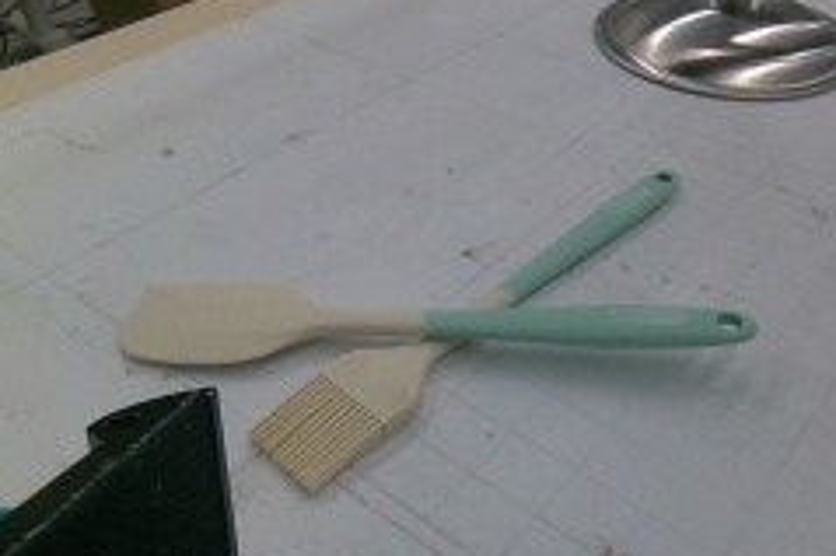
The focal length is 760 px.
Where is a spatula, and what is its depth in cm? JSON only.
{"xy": [194, 323], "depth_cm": 26.2}
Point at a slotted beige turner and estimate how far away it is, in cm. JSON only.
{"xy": [355, 403], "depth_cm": 23.0}
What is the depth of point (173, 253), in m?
0.288
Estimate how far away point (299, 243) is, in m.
0.294
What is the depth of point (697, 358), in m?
0.256
